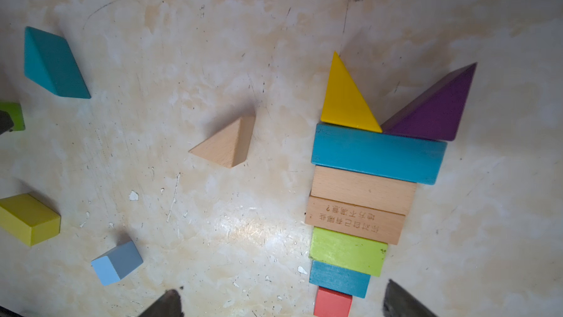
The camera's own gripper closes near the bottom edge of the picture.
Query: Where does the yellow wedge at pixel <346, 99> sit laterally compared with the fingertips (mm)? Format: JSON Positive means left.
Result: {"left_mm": -40}
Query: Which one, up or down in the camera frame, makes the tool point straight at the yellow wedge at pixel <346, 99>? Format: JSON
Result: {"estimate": "up"}
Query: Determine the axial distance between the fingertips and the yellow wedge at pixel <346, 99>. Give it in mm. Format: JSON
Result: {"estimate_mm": 85}
